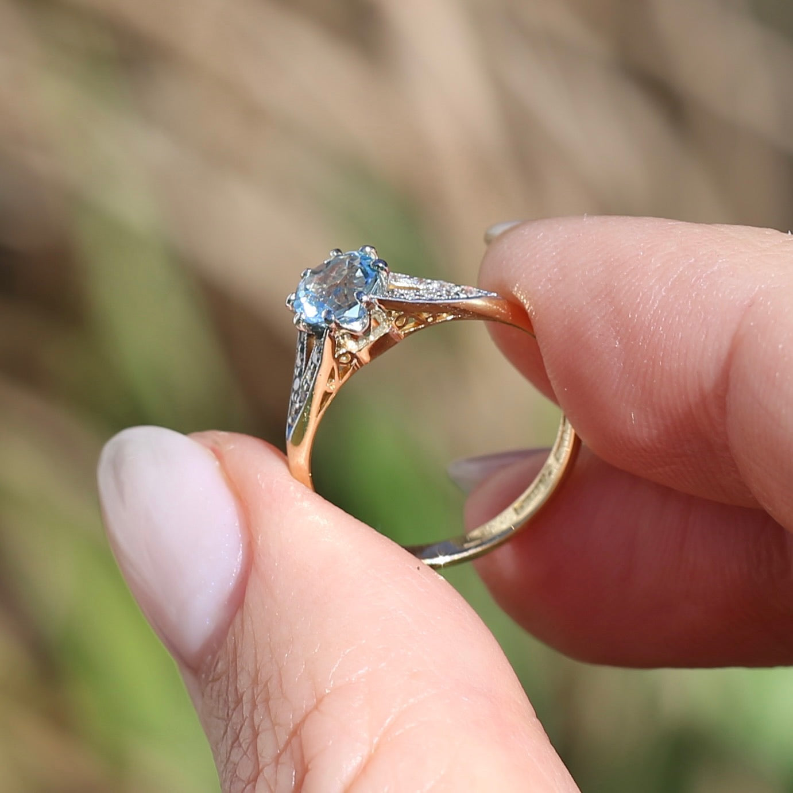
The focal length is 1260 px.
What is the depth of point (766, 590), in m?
0.09
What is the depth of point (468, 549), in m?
0.10
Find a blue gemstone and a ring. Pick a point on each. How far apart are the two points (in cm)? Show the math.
Blue gemstone: pixel (337, 291), depth ≈ 8.4 cm
Ring: pixel (370, 328), depth ≈ 8.4 cm
Gap in the image plane ≈ 0.3 cm
Depth gap = 8.4 − 8.4 = 0.0 cm
Distance = √(gap in the image plane² + depth gap²) = √(0.3² + 0.0²) = 0.3 cm
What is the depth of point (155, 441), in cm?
8.2
